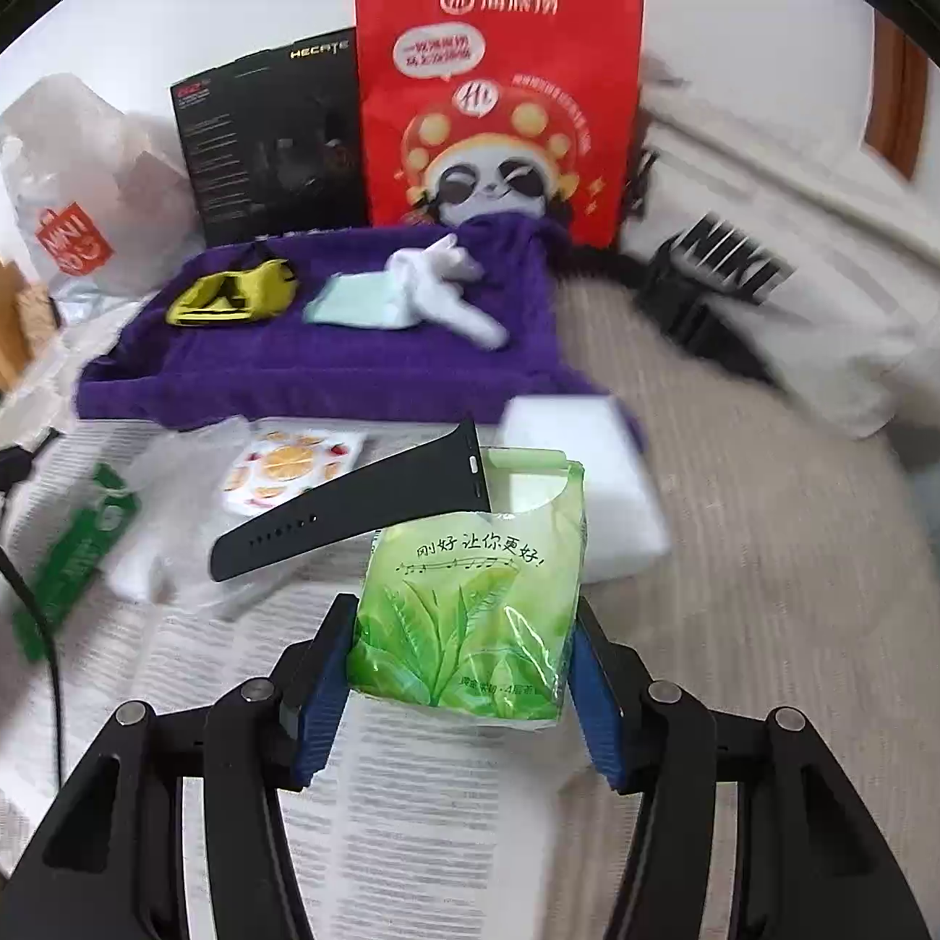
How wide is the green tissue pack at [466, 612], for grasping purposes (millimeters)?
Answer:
53 mm.
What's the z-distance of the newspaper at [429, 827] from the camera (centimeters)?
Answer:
12.3 cm.
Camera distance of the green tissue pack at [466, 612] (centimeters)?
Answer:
10.1 cm.
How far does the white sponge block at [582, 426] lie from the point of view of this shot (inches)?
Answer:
7.4 in.
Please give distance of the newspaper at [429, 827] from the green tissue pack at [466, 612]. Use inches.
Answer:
3.6 in.
